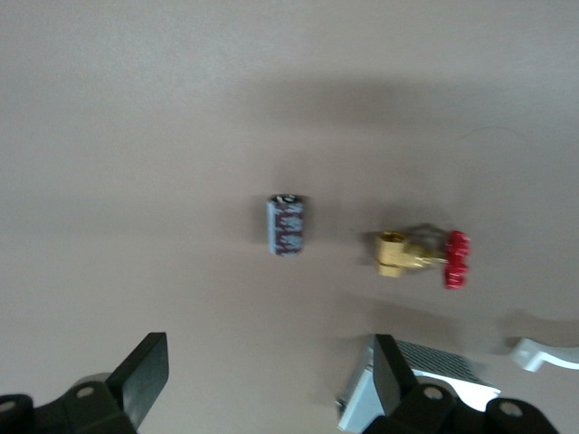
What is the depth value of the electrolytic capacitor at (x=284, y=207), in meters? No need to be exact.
0.29

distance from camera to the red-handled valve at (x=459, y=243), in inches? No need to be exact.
11

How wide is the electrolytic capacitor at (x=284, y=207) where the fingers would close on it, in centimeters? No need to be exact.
3

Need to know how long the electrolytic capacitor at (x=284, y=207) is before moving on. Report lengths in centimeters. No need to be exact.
5

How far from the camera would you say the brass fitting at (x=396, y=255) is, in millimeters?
302

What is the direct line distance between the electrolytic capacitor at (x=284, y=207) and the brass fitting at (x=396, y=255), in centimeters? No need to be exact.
11

